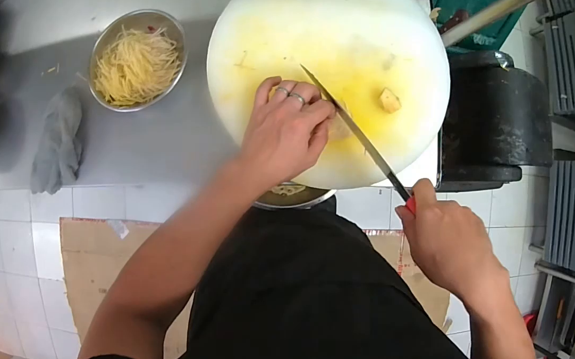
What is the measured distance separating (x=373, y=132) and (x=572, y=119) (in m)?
1.642

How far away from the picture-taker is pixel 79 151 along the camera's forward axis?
50.7 centimetres

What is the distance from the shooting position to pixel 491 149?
23.96 inches

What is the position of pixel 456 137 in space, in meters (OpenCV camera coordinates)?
(0.469, -0.126, 0.824)

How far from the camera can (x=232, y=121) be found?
431 millimetres

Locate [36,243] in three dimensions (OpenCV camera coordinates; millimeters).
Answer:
(-1216, 273, 1218)

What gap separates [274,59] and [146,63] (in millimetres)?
206

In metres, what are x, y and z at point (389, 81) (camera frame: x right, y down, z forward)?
(0.147, -0.146, 0.449)

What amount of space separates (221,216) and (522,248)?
1849 mm

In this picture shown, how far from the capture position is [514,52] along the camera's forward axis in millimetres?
1512

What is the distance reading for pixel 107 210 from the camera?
128.3 centimetres

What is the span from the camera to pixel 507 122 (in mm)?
566

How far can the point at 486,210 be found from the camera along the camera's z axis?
4.922 ft

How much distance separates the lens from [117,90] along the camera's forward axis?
0.463 m

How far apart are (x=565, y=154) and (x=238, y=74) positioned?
1.593 m

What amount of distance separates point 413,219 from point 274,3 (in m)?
0.357

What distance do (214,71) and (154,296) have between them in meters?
0.303

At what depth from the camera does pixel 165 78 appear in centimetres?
49.2
